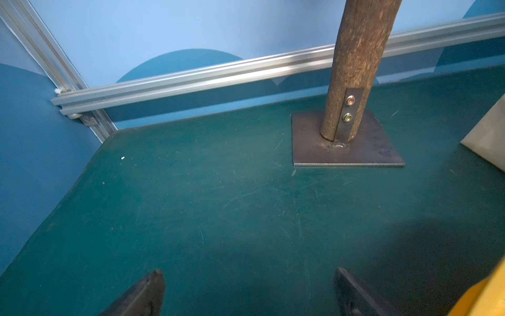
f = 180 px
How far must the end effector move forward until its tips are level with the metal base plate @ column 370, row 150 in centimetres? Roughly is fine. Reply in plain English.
Roughly 17 cm.
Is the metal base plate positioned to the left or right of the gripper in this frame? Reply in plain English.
Right.
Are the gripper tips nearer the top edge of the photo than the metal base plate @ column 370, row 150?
No.
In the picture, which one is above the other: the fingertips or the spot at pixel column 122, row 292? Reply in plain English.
The fingertips appear above the spot at pixel column 122, row 292 in the picture.
